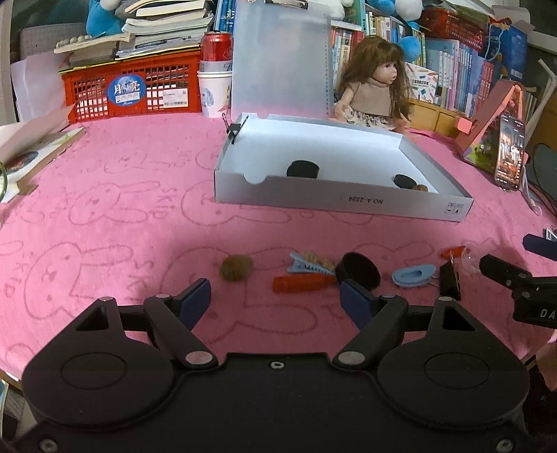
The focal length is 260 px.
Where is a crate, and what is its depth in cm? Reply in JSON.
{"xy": [139, 91], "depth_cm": 48.9}
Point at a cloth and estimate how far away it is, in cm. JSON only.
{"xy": [104, 194], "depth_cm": 24.5}
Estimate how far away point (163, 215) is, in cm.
22.7
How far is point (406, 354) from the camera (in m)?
0.055
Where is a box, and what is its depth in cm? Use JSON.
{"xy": [348, 200], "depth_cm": 24.9}
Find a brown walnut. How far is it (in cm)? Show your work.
Pixel: (236, 267)
Edge pixels: (219, 268), (252, 268)
Size in the image = 252 - 219 = 33 px
Actual size ≈ 2.3 cm
Depth = focal length * actual size / size in the image = 260 * 2.3 / 33 = 18.1 cm
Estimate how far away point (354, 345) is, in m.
0.065
